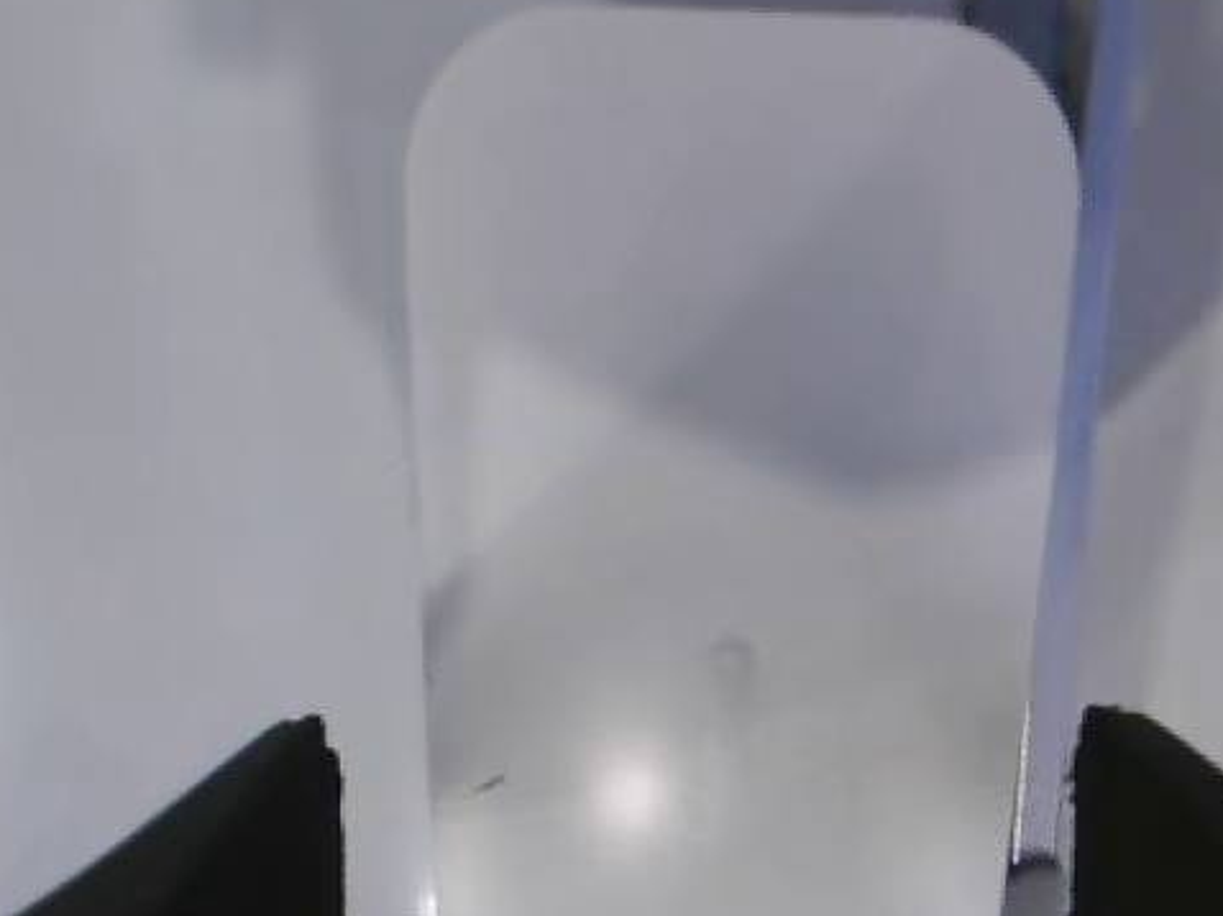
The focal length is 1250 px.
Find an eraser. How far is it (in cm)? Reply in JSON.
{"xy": [735, 582], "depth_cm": 11.9}
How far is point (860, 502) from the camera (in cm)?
11.8
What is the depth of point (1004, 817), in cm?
13.0
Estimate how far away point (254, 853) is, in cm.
9.9
